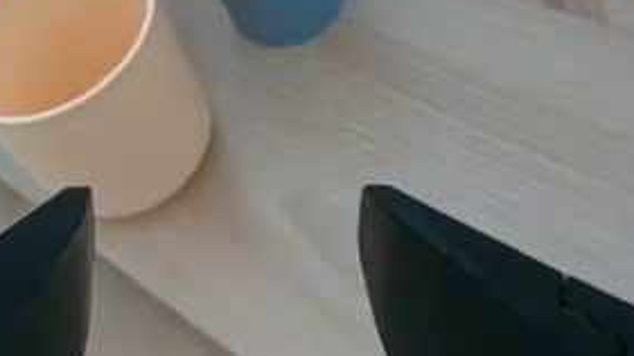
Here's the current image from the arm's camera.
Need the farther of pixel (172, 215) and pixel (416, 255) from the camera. pixel (172, 215)
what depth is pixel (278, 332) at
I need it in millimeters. 275mm
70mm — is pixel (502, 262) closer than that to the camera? no
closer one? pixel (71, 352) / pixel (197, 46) pixel (71, 352)
